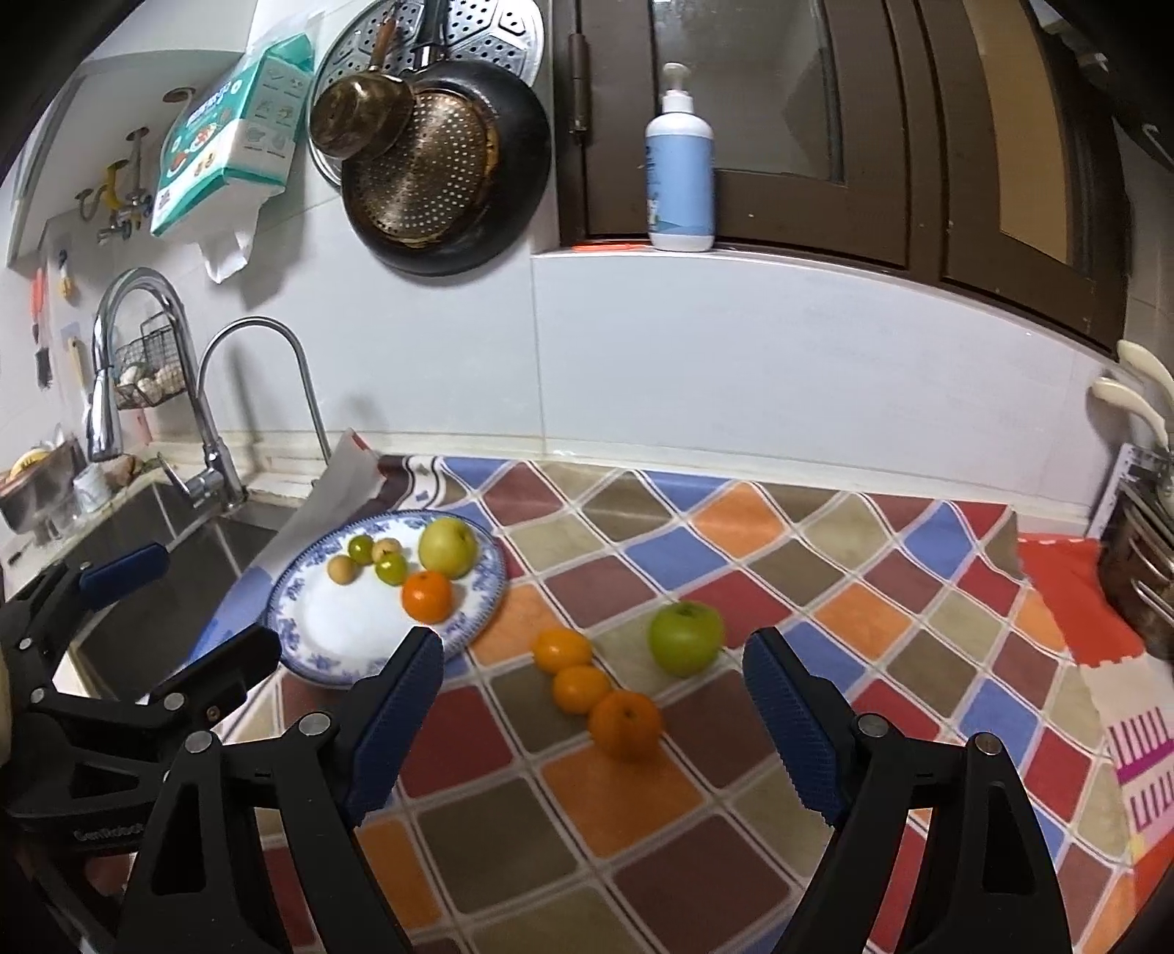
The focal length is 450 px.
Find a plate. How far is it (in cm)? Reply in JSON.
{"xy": [340, 634], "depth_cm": 30.8}
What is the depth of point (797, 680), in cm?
8.5
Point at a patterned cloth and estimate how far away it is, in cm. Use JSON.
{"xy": [511, 839], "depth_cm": 18.7}
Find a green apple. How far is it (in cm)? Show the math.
Location: (687, 634)
Edges: (650, 649), (723, 627)
Apparent span = √((723 - 650)² + (649 - 627)²) = 76 px
Physical span ≈ 4.7 cm
Depth = focal length × physical span / apparent span = 450 × 4.7 / 76 = 27.8 cm
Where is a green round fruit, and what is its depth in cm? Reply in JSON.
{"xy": [360, 544], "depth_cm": 37.4}
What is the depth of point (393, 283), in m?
0.40
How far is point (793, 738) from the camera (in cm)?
7.8
